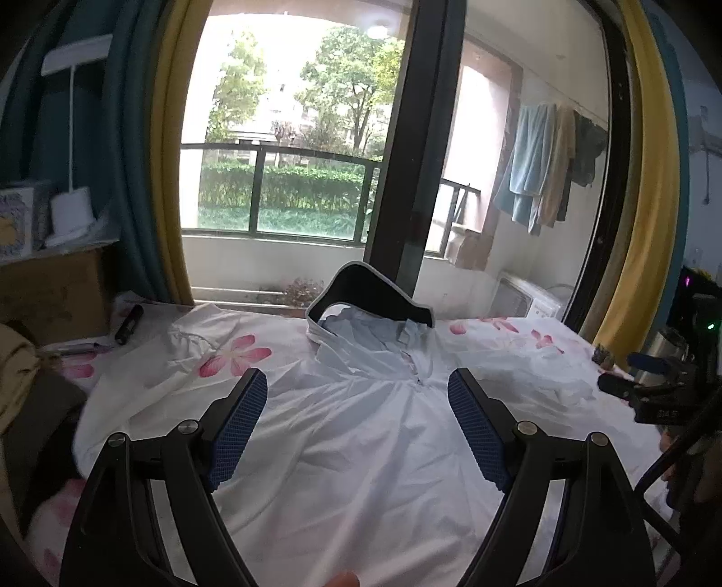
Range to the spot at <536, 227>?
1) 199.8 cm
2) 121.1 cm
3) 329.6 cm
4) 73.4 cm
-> 2
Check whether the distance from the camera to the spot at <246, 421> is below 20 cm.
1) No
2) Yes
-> 2
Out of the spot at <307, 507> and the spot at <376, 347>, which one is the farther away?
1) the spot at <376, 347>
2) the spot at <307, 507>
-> 1
